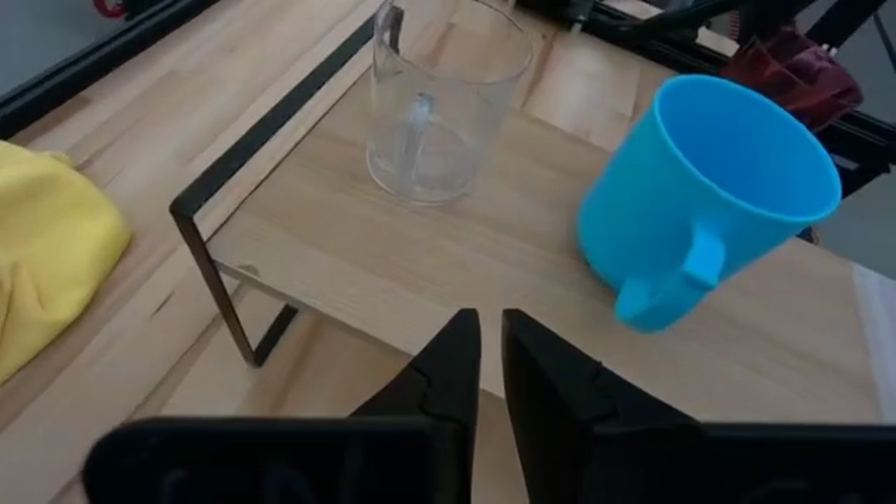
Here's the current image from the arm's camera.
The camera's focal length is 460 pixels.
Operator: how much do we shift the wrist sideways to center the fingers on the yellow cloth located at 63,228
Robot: 30.8 cm to the left
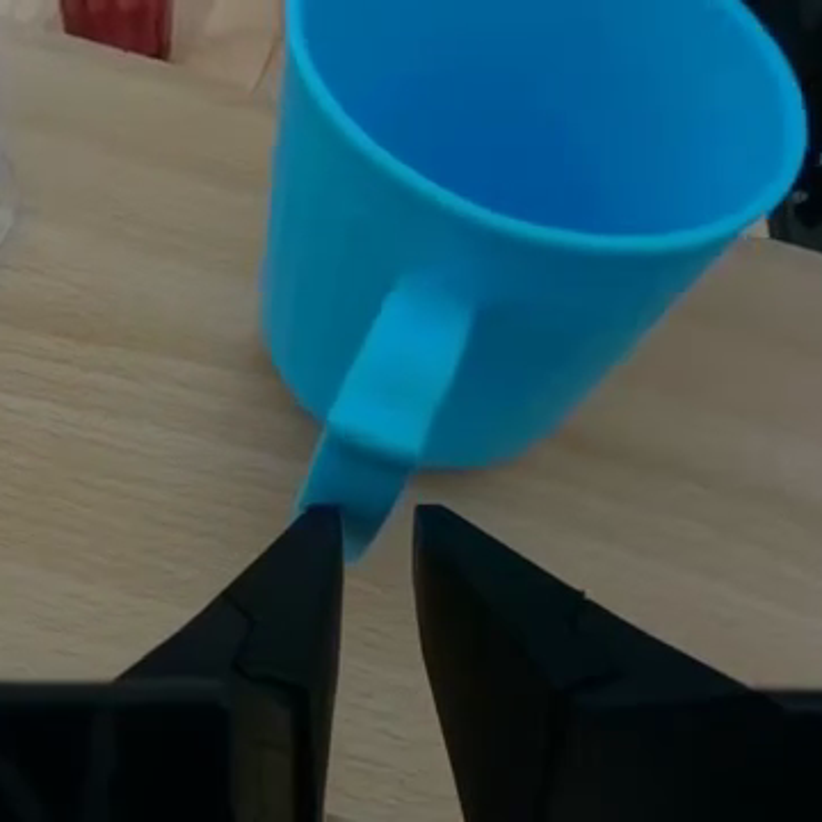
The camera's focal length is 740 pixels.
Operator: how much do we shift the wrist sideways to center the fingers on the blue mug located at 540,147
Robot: 4.2 cm to the right
